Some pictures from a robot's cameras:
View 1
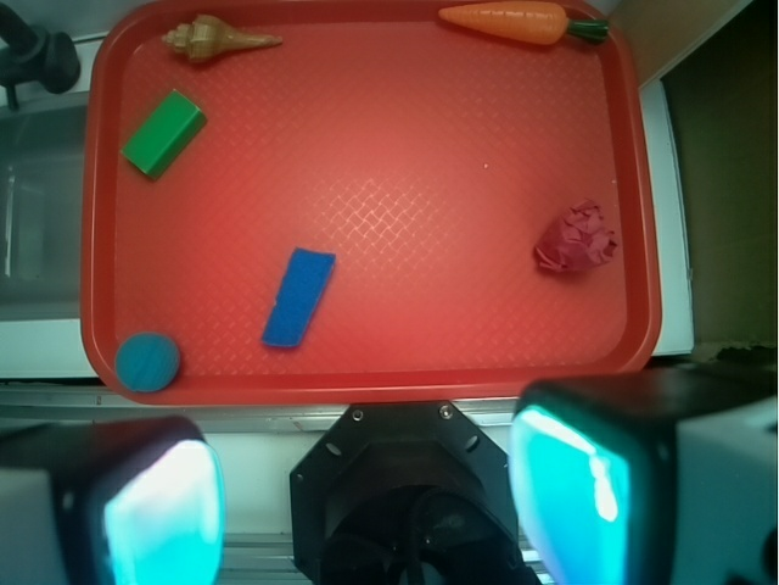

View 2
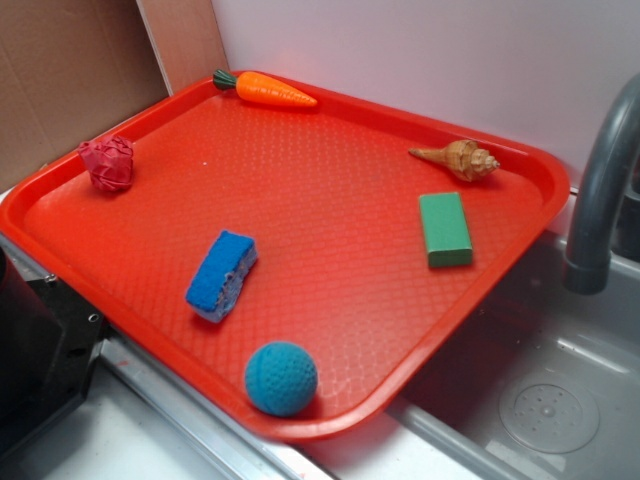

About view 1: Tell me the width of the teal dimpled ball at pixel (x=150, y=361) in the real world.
About 4.2 centimetres.
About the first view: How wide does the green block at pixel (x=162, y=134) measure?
About 3.3 centimetres.
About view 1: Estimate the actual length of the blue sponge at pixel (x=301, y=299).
About 6.7 centimetres.
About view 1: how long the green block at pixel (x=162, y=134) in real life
About 5.9 centimetres.
